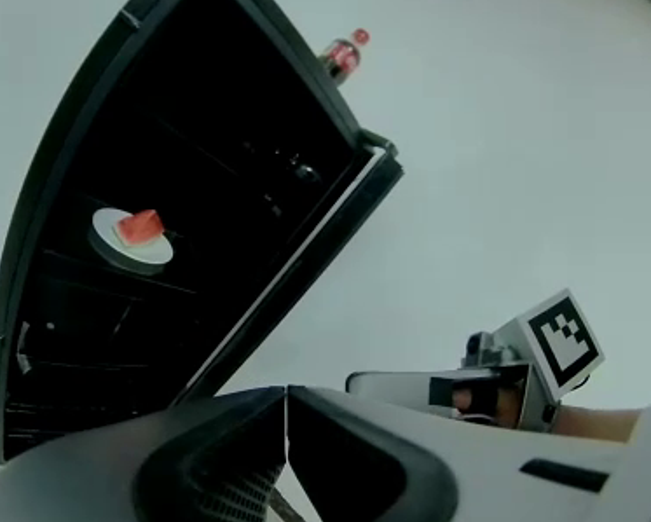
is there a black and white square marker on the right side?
yes, there's a black and white square marker on the right.

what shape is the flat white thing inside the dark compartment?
round, like a disc

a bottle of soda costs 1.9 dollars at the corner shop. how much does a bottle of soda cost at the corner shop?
it costs 1.9 dollars.

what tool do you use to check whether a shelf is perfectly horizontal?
a spirit level

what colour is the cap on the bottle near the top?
the bottle's cap is red.

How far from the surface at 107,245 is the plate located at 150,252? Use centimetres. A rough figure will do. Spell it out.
eight centimetres

